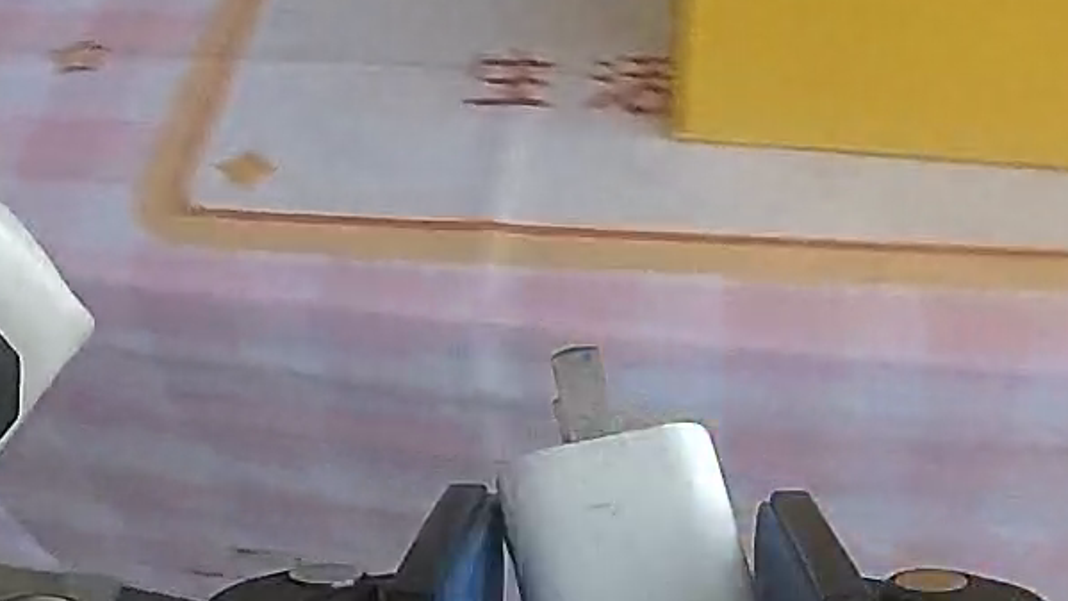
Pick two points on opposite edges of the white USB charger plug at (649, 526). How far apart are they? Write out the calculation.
Physical span: about 2.3 cm
Edges: (512, 557), (734, 508)
Span in the image = sqrt((734 - 512)^2 + (557 - 508)^2) = 227 px
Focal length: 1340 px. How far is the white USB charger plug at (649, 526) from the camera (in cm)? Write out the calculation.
Depth = focal length * physical span / span in the image = 1340 * 2.3 / 227 = 13.6 cm
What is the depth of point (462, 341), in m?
0.338
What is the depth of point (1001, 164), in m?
0.373
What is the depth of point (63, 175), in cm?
36.7
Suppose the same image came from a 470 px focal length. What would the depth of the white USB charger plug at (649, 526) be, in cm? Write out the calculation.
Depth = focal length * physical span / span in the image = 470 * 2.3 / 227 = 4.8 cm
